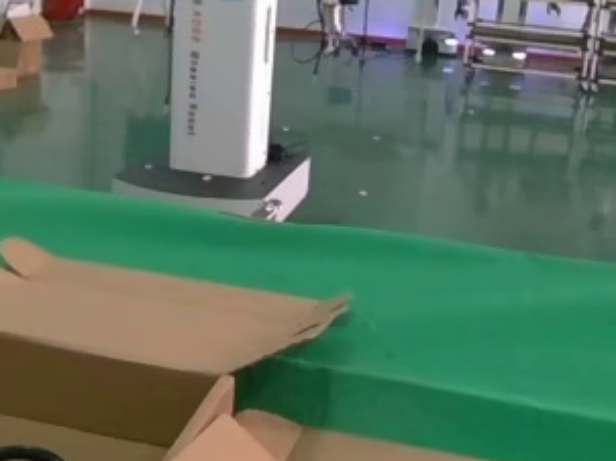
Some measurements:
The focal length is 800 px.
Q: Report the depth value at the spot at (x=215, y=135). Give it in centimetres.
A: 261.5
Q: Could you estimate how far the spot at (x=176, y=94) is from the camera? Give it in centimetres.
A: 259.1
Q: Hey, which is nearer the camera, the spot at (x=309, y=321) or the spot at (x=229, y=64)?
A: spot at (x=309, y=321)
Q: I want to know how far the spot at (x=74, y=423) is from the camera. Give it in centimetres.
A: 48.5
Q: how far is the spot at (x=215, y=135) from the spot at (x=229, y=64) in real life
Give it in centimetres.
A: 24.3
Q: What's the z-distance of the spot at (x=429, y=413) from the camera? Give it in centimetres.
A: 50.9
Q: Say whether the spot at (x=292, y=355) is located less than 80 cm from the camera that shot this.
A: Yes
